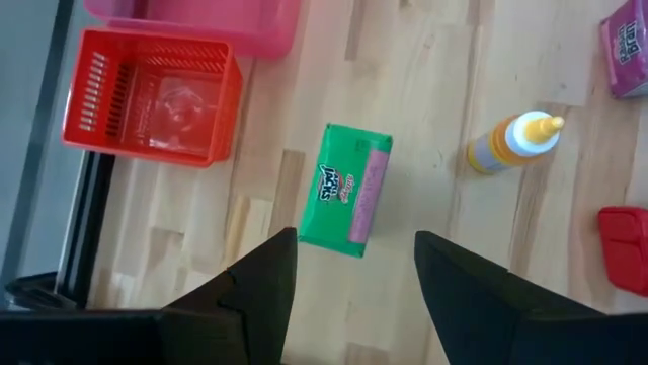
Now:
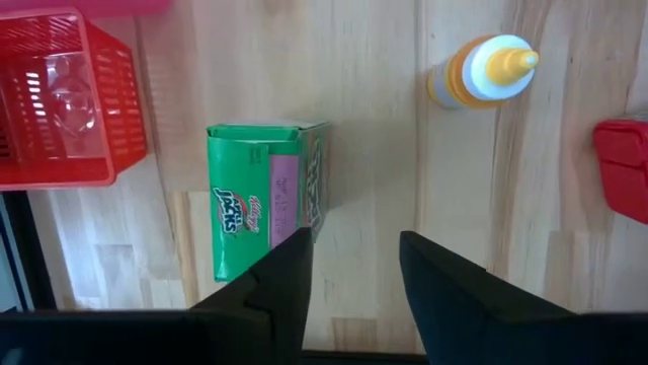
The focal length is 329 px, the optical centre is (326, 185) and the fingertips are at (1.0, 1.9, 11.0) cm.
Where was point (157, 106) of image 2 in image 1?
[248, 125]
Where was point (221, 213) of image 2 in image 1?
[321, 184]
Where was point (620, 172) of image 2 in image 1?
[618, 248]
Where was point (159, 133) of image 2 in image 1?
[243, 145]
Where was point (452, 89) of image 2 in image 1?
[494, 147]
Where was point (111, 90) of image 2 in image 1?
[228, 101]
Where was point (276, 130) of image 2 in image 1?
[376, 134]
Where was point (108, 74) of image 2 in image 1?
[229, 90]
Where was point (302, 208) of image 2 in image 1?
[380, 194]
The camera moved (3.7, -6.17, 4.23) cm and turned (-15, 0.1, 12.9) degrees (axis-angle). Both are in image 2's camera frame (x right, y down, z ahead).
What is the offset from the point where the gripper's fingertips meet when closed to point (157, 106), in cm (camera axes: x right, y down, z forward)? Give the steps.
In image 1: (248, 125)
Lens distortion: small
With the camera's turn undone = (248, 125) rotated by (15, -0.1, -12.9) degrees = (219, 51)
Parallax in x = 219 - 157 = 62 px
Pixels from centre = 219 - 326 = -107 px
Depth = (focal length * move right - pixels from centre * move ahead) / parallax = (329 * 3.7 - (-107) * 4.23) / 62 = (1217.3 - (-452.61)) / 62 = 1669.91 / 62 = 26.9 cm
Right of the camera ~ -14.0 cm
Down from the camera ~ -6.5 cm
From the fingertips = (right, down, depth) - fingertips = (-14.0, -6.5, 26.9) - (1.0, 1.9, 11.0) = (-15.0, -8.4, 15.9) cm
Between the fingers? no
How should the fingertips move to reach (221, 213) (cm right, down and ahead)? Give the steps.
In image 1: (321, 184)
Lens distortion: small
With the camera's turn undone = (321, 184) rotated by (15, -0.1, -12.9) degrees = (310, 98)
Parallax in y = 98 - 213 = -115 px
Pixels from centre = 98 - 185 = -87 px
Depth = (focal length * move down - pixels from centre * move ahead) / parallax = (329 * (-6.17) - (-87) * 4.23) / (-115) = (-2029.93 - (-368.01)) / (-115) = -1661.92 / (-115) = 14.5 cm
Right of the camera = (x - centre x) * depth / focal length = (221 - 326) * 14.5 / 329 = -4.6 cm
Down from the camera = (y - centre y) * depth / focal length = (213 - 185) * 14.5 / 329 = 1.2 cm
From the fingertips = (right, down, depth) - fingertips = (-4.6, 1.2, 14.5) - (1.0, 1.9, 11.0) = (-5.6, -0.7, 3.5) cm
Between the fingers? no
